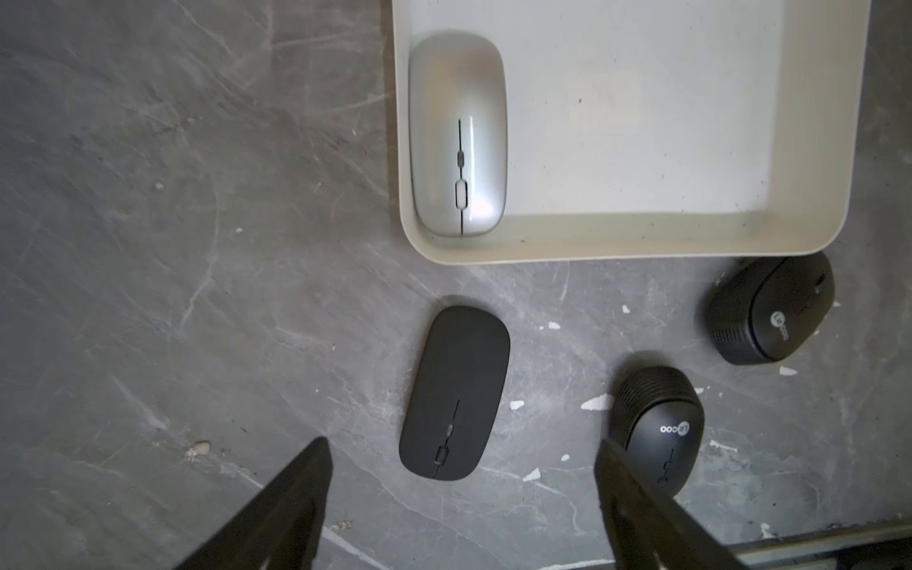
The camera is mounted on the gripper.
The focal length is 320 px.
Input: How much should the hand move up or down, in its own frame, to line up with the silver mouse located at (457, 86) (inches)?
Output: It's 3.8 in up.
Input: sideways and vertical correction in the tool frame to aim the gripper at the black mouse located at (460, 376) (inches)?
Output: Go 0.1 in right and 2.5 in down.
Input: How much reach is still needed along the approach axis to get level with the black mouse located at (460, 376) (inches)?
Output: 4.0 in more.
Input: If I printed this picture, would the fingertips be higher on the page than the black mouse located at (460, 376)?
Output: No.
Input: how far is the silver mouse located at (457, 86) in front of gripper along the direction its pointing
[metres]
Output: 0.149 m along the approach axis.
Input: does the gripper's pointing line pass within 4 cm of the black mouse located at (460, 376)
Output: No.
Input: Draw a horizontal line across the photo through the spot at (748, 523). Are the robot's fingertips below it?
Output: No.
